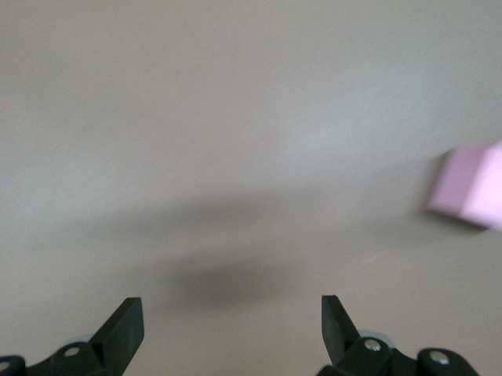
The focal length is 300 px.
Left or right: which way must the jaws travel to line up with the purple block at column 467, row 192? right
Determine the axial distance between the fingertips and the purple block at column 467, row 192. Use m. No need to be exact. 0.09 metres
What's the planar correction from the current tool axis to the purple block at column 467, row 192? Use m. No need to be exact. right: 0.19 metres, then up: 0.05 metres
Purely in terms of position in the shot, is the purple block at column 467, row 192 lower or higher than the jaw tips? higher
